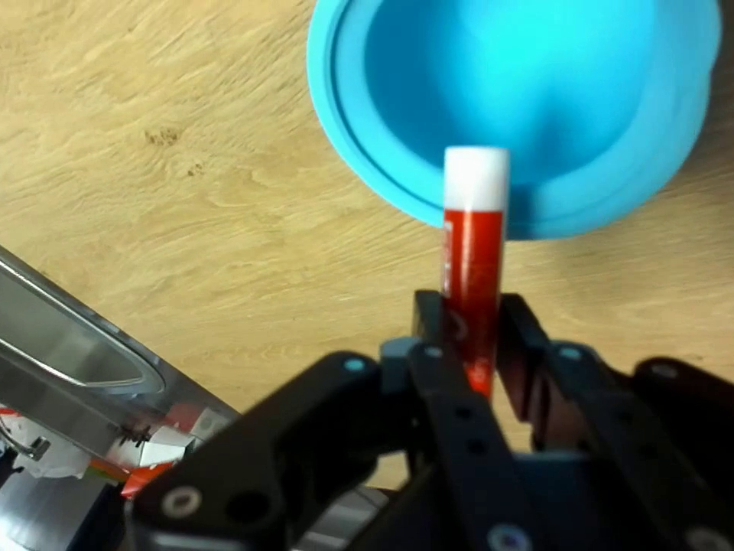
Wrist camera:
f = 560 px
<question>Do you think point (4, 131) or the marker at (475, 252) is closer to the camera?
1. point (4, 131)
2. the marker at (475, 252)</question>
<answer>2</answer>
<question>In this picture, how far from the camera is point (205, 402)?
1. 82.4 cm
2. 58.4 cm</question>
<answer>1</answer>
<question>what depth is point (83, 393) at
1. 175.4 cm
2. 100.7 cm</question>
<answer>2</answer>
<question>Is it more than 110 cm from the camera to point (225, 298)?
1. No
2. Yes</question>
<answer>1</answer>
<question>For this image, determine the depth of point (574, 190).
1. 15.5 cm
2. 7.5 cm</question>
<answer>1</answer>
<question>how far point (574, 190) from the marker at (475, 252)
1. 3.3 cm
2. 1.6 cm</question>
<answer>1</answer>
